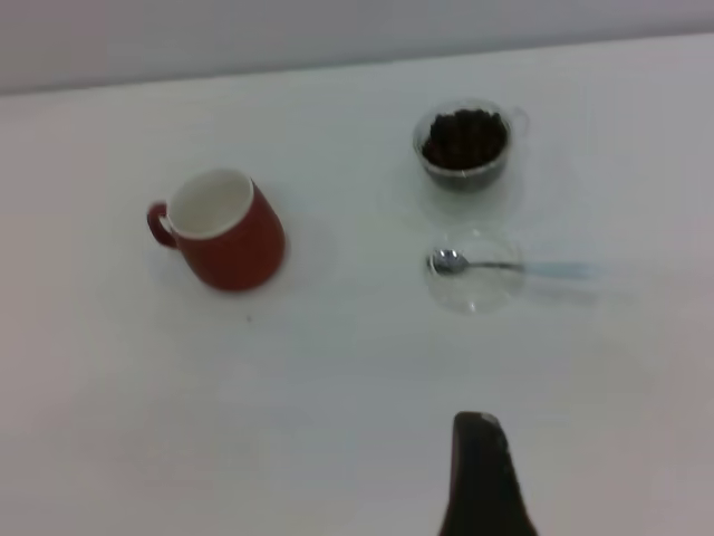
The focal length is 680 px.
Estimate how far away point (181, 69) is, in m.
0.823
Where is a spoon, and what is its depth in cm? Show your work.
Position in the image: (447, 261)
Edge pixels: (427, 261), (591, 266)
Size in pixels = sqrt((591 - 427)^2 + (266 - 261)^2) = 164 px
Real size ≈ 13.7 cm
Distance from the camera = focal length * real size / size in pixels = 680 * 13.7 / 164 = 56.8 cm
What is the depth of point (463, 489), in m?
0.097
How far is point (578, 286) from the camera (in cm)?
56.5
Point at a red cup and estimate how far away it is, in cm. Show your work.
Position in the image: (227, 231)
Edge pixels: (186, 182), (255, 286)
Size in pixels = sqrt((255 - 186)^2 + (286 - 182)^2) = 125 px
Real size ≈ 11.1 cm
Distance from the camera = focal length * real size / size in pixels = 680 * 11.1 / 125 = 60.4 cm
